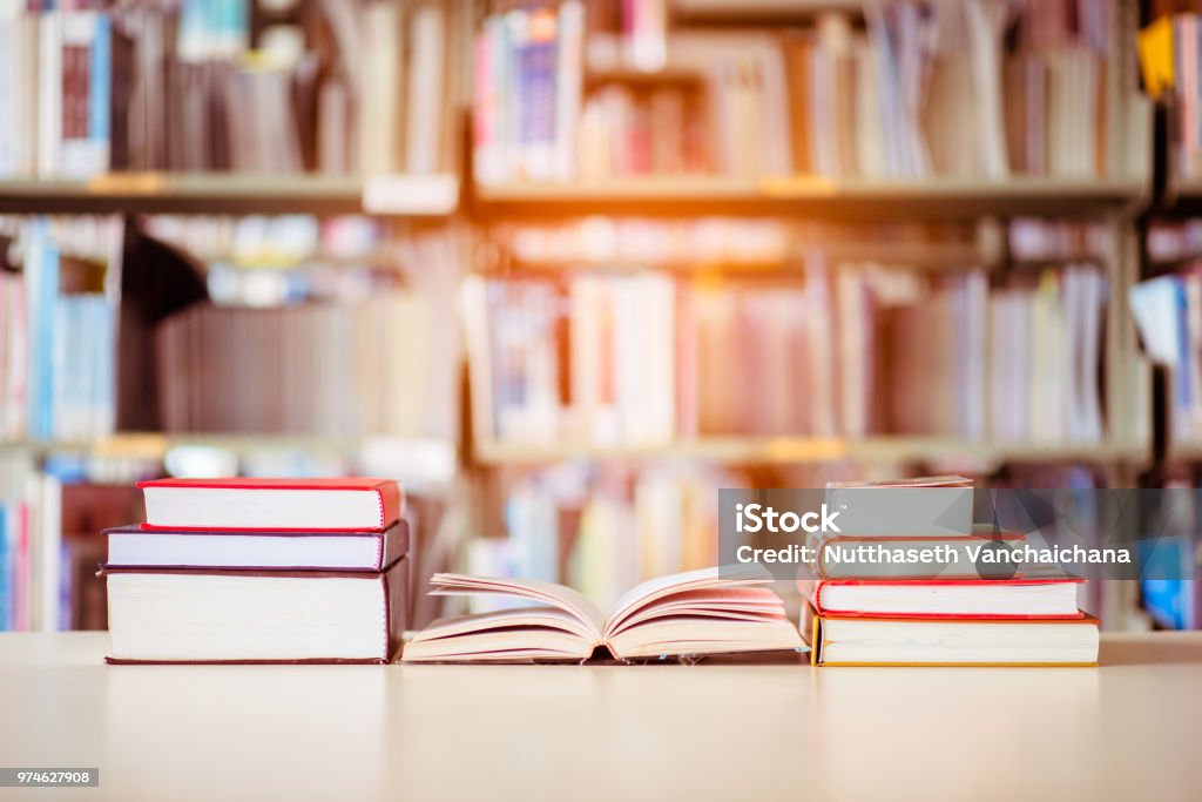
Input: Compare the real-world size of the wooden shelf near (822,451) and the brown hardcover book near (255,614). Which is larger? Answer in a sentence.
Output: The wooden shelf is physically larger.
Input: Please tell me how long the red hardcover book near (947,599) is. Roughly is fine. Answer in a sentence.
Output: I'd guess 19 centimetres.
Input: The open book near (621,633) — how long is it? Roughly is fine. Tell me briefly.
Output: 29 centimetres end to end.
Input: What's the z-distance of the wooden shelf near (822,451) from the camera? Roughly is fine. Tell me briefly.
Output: Depth: 179 centimetres.
